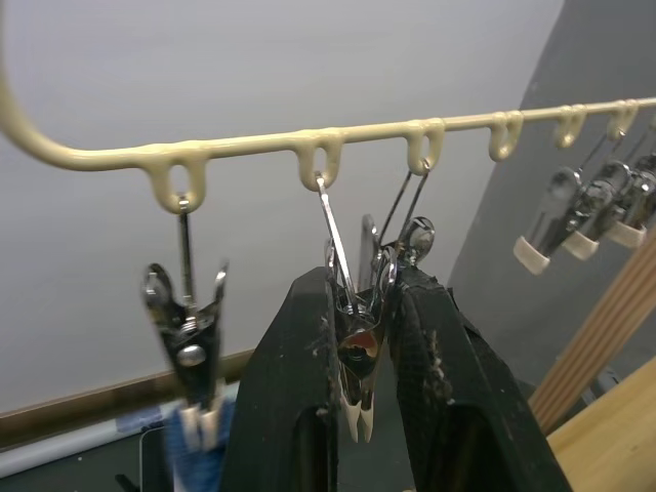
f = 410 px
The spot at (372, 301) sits 3.7 in from the camera.
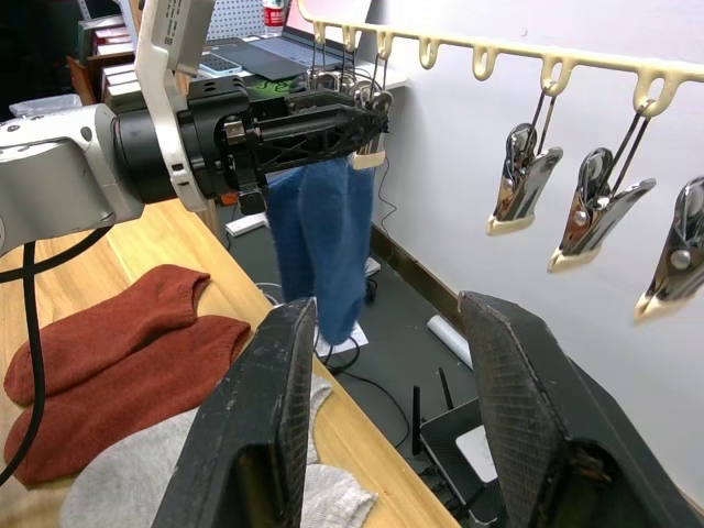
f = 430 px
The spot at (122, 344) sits 14.0 in from the camera.
